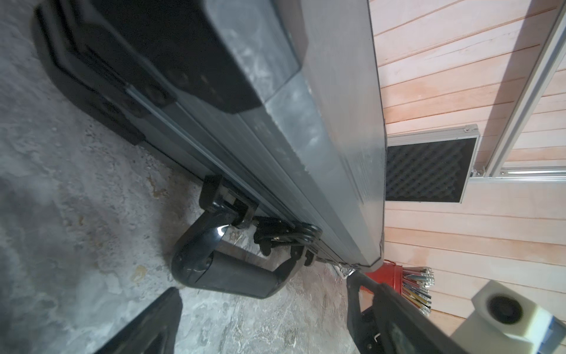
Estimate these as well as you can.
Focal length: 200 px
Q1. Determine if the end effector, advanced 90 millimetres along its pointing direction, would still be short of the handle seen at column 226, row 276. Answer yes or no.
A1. no

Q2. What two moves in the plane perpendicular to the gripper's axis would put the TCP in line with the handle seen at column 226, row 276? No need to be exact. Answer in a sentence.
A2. To line the gripper up with the handle seen at column 226, row 276 in its own frame, it should move 37 millimetres left and 32 millimetres down.

